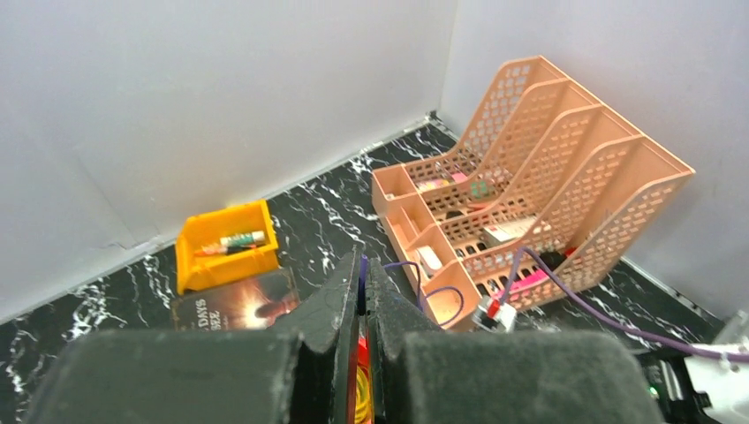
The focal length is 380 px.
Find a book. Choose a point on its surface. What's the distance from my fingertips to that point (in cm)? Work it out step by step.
Where the fingertips would meet: at (361, 261), depth ≈ 14.9 cm
Book: at (240, 305), depth ≈ 64.0 cm
Forward = object depth − fingertip depth = 64.0 − 14.9 = 49.1 cm
Right of the fingertips ≈ -21.1 cm
Down from the fingertips ≈ 13.2 cm
Total distance = √(forward² + right² + down²) = √(49.1² + (-21.1)² + 13.2²) = 55.0 cm
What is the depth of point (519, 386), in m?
0.030
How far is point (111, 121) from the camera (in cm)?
57.6
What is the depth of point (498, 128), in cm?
76.8
